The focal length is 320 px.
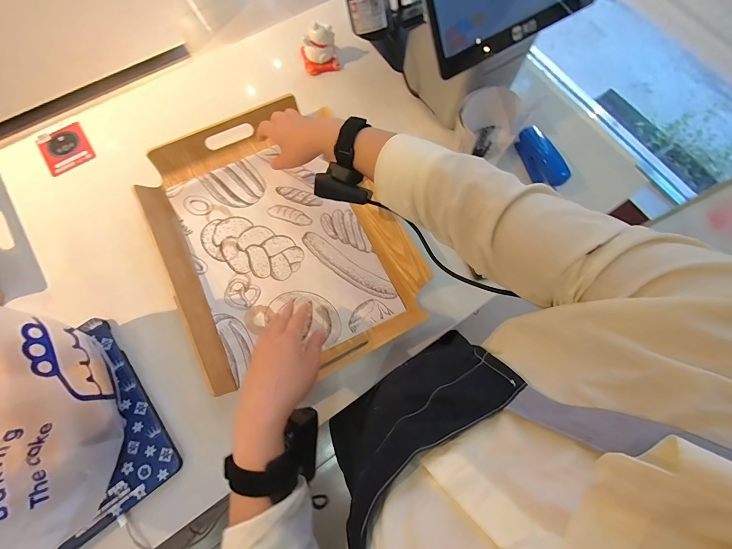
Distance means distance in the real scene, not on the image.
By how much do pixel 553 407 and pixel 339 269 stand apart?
0.34 meters

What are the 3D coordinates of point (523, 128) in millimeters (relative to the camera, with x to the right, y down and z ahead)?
(270, -251, 557)

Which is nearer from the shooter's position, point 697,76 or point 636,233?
point 636,233

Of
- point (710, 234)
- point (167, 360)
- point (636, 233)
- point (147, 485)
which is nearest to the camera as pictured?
point (636, 233)

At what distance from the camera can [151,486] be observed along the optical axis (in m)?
0.40

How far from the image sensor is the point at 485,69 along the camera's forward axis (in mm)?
484

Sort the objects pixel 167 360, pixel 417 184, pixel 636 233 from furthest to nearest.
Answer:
pixel 167 360 → pixel 417 184 → pixel 636 233

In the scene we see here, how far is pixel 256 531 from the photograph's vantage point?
0.878ft

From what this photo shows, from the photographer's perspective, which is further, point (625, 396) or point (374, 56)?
point (374, 56)

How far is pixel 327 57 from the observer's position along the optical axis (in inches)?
23.49

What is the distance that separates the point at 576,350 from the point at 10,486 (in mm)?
484

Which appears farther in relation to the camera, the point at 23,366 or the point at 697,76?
the point at 697,76

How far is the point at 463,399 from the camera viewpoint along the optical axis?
264 mm

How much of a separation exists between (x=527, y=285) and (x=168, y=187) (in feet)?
1.78

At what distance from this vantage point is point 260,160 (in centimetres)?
54.4

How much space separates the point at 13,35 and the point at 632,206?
2.77m

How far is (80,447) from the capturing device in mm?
353

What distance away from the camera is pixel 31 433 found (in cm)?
32.2

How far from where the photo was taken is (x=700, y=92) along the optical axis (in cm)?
163.3

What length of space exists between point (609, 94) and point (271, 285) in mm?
2023

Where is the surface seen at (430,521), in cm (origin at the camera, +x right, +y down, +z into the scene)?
(4.2, 16.1, 21.2)

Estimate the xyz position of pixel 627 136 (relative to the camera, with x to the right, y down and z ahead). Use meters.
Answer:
(1.146, -0.606, 1.424)

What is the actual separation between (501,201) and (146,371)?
50.6 centimetres
